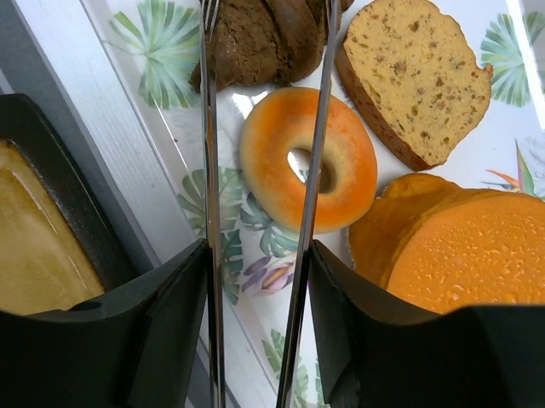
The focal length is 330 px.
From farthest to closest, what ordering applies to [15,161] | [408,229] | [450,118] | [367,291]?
1. [450,118]
2. [15,161]
3. [408,229]
4. [367,291]

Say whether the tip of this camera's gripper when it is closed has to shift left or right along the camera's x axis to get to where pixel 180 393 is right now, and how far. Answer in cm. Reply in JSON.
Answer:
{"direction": "left", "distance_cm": 2.1}

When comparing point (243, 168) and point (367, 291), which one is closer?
point (367, 291)

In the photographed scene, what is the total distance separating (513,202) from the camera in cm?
17.1

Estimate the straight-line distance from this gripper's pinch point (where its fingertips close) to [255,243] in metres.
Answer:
0.092

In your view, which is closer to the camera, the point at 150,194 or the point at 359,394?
the point at 359,394

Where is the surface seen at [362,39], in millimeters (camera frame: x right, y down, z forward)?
(57, -109, 212)

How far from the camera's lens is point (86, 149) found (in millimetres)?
212

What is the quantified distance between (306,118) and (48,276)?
195mm

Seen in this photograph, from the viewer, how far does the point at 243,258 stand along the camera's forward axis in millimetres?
241

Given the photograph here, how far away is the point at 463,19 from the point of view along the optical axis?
248 millimetres

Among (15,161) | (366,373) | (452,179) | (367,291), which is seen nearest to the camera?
(366,373)

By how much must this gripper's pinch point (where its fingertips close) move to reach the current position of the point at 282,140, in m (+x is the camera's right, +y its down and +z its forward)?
(0.012, -0.057, 0.048)

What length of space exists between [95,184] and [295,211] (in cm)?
12.9

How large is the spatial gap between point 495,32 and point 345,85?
0.133m

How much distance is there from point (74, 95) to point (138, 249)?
10.9 centimetres

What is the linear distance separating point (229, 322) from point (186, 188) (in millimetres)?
105

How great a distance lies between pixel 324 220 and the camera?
0.208 m

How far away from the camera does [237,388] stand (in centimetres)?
25.6

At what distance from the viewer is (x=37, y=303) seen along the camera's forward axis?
217 mm

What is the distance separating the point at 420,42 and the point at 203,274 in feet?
0.669

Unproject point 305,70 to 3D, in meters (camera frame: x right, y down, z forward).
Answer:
(0.020, -0.085, 0.204)

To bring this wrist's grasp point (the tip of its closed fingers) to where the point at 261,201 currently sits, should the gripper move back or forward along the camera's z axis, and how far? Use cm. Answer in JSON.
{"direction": "forward", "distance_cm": 6.0}

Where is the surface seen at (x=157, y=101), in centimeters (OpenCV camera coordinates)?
(-7.7, -7.1, 22.0)

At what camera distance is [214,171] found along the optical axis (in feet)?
0.752

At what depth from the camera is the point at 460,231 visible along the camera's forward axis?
0.171 metres
